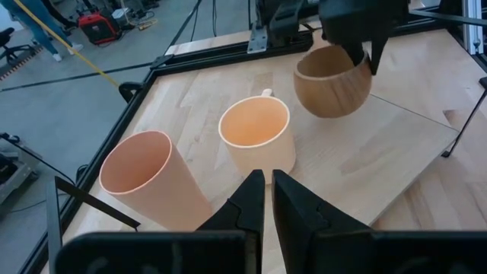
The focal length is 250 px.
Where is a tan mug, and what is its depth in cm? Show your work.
Pixel: (173, 196)
Edge pixels: (131, 207), (185, 162)
Span in pixels = √((185 - 131)² + (207 - 162)²) = 70 px
True span ≈ 6.6 cm
Depth = focal length · true span / span in pixels = 250 · 6.6 / 70 = 23.6 cm
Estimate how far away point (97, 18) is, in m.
3.554
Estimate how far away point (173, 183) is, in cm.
24.0
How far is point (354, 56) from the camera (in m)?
0.274
